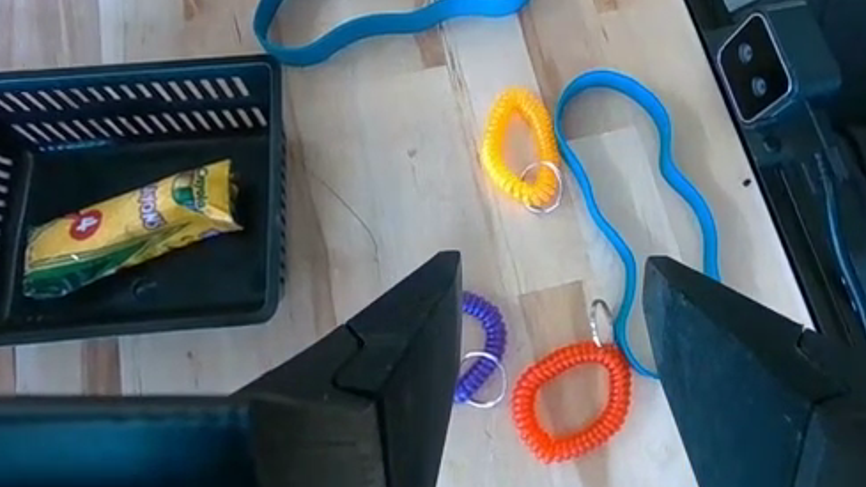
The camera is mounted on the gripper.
### Where is the purple coil vertically in the frame compared to the black basket at [50, 139], up or down?
Down

### To be placed on the purple coil, does the yellow packet have to go down or up in the frame?
Down

### If you had to move the yellow packet by hand to line it up with the gripper, which sideways direction in the image would you move it?
Right

